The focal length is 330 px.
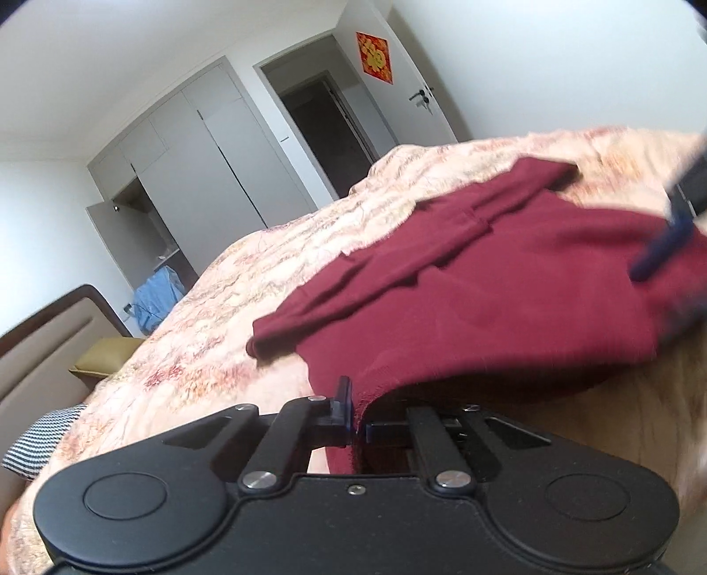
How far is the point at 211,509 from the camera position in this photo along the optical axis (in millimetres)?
52

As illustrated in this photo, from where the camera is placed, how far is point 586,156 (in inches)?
16.60

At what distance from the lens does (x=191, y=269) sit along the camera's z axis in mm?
2988

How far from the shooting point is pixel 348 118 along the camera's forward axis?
4002mm

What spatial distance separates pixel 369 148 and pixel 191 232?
263.0 centimetres

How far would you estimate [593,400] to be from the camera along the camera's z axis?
0.154 m

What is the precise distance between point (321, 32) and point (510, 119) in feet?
6.592

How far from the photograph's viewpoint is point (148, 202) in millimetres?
3120

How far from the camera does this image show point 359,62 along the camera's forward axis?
7.921ft

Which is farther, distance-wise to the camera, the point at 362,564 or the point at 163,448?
the point at 163,448

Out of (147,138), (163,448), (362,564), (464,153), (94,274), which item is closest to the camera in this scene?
(362,564)

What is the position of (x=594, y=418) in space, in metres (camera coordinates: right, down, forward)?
(0.141, 0.068, 0.150)

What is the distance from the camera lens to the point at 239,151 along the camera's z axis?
265.0 centimetres

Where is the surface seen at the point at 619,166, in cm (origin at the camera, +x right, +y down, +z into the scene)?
(40.6, -21.4, 35.5)

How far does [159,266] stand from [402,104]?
9.009 feet

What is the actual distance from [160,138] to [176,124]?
21.5cm

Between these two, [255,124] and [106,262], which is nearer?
[106,262]

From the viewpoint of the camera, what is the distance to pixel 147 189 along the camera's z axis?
2.582m

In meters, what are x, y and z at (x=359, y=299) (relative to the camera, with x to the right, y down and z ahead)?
(0.003, -0.006, 0.400)

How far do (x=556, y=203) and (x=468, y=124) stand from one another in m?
2.540

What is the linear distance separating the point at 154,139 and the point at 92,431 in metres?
3.008

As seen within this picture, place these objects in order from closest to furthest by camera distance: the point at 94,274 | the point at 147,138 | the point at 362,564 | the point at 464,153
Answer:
1. the point at 362,564
2. the point at 464,153
3. the point at 94,274
4. the point at 147,138

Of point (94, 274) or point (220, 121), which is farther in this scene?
point (220, 121)
